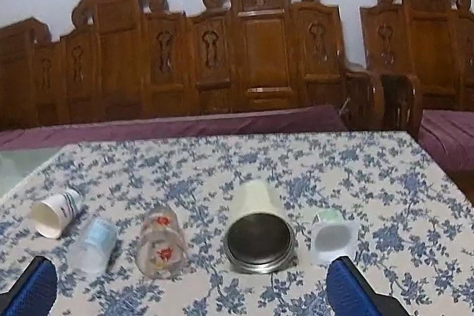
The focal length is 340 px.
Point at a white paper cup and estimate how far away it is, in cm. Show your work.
Position in the image: (53, 214)
Edges: (50, 195), (65, 228)
Size in pixels = √((65 − 50)² + (228 − 195)²) = 36 px
Actual size ≈ 6.1 cm
Depth = focal length × actual size / size in pixels = 340 × 6.1 / 36 = 57.6 cm
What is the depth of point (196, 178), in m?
0.702
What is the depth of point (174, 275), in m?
0.442
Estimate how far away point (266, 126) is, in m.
1.275
